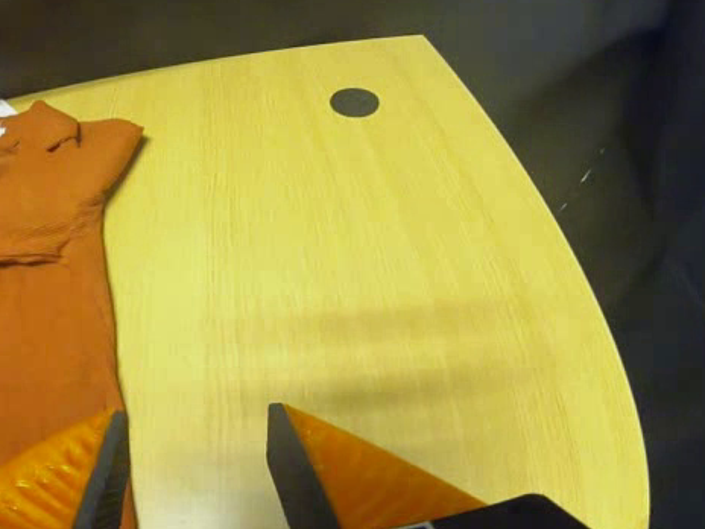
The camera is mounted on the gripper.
Please verify whether the lens is less than 0.2 metres from the table at 374,277.
nope

Looking at this photo, what's the depth of the point at 43,351?
approximately 0.321 metres

Give me the range from the camera to the point at 35,298.
approximately 0.346 metres

I need to know: is the point at 430,104 nearer the camera than the point at 105,221 is?
nope

Tell me how far into the scene the point at 12,228 sits, measured from the camera.
approximately 0.376 metres

Please report the distance between the lens and the point at 55,417.
approximately 0.293 metres

Q: distance between the table at 374,277 and the point at 105,221?
approximately 0.256 metres

